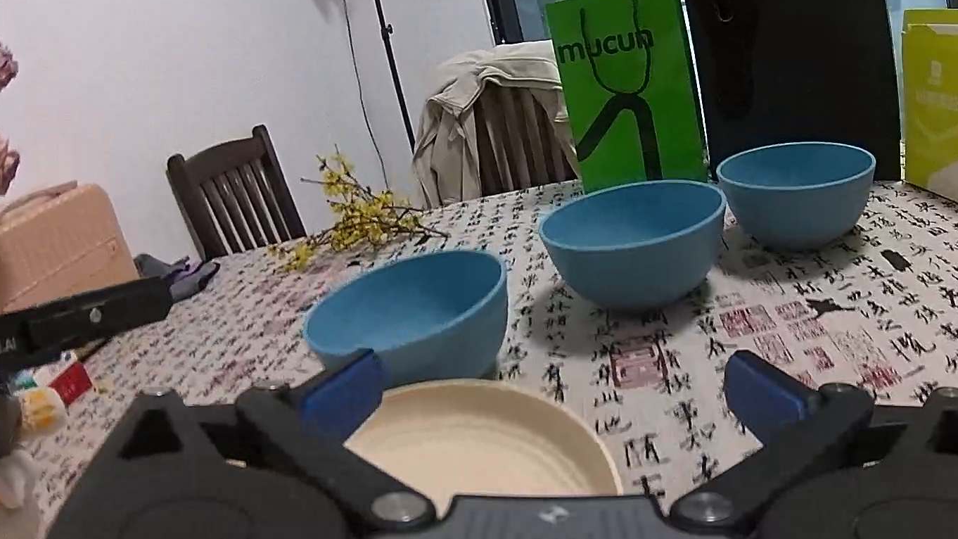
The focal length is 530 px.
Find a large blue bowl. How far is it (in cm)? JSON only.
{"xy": [642, 244], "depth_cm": 35.1}
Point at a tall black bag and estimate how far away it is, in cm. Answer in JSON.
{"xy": [786, 3], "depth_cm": 54.3}
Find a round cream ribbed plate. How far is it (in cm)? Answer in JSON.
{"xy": [446, 438], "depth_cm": 27.7}
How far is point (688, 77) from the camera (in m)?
0.649
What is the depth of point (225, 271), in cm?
82.1
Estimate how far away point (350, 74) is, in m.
2.016
